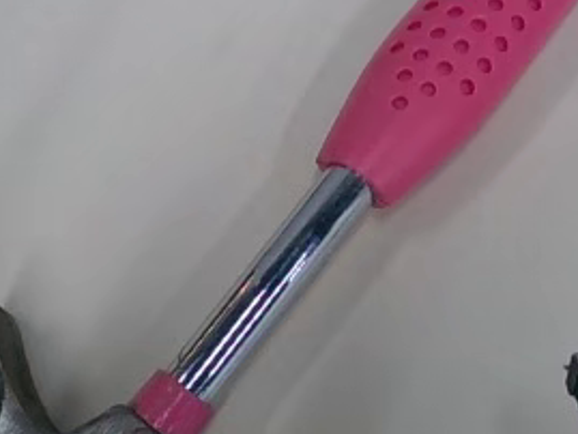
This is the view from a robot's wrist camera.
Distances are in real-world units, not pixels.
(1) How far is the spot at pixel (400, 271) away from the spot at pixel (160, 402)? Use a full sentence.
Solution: The 3D distance between the spot at pixel (400, 271) and the spot at pixel (160, 402) comes to 1.9 inches.
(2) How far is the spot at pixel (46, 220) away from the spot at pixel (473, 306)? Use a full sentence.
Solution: The 3D distance between the spot at pixel (46, 220) and the spot at pixel (473, 306) comes to 3.0 inches.
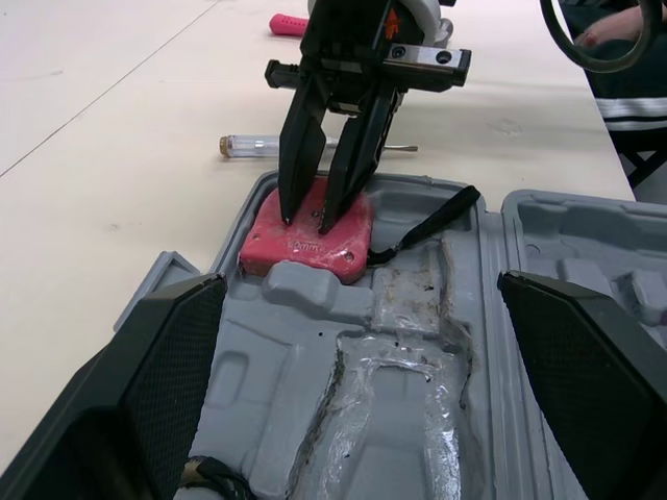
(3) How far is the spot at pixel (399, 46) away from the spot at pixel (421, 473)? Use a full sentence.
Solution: The 3D distance between the spot at pixel (399, 46) and the spot at pixel (421, 473) comes to 6.6 inches.
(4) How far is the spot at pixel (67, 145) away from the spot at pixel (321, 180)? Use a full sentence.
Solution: The 3D distance between the spot at pixel (67, 145) and the spot at pixel (321, 180) comes to 8.5 inches.
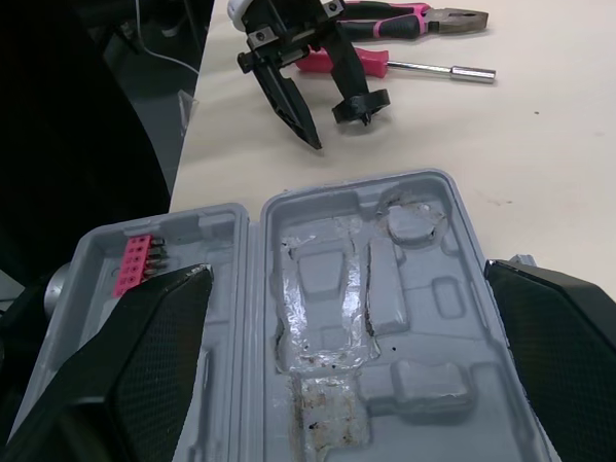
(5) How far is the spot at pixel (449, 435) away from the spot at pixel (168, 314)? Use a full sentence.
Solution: The 3D distance between the spot at pixel (449, 435) and the spot at pixel (168, 314) comes to 6.1 inches.
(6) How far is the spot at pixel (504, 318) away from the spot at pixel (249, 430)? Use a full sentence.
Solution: The 3D distance between the spot at pixel (504, 318) and the spot at pixel (249, 430) comes to 5.1 inches.
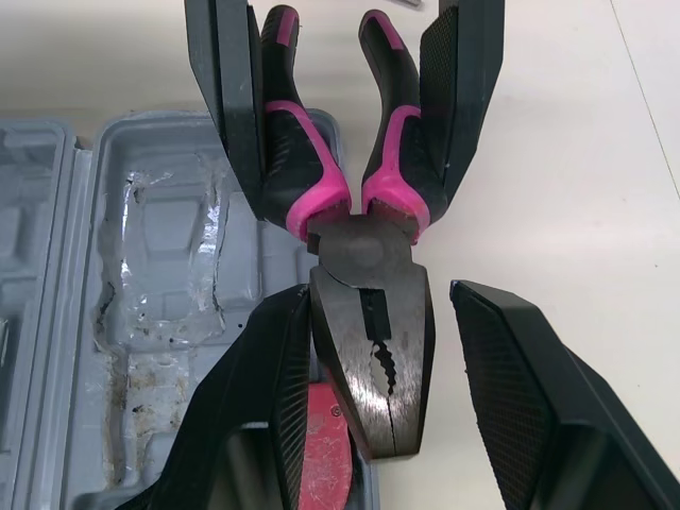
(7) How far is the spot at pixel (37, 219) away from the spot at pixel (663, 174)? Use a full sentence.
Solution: The 3D distance between the spot at pixel (37, 219) and the spot at pixel (663, 174) comes to 13.3 inches.
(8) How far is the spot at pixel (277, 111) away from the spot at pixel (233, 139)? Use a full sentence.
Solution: The 3D distance between the spot at pixel (277, 111) and the spot at pixel (233, 139) comes to 0.8 inches.
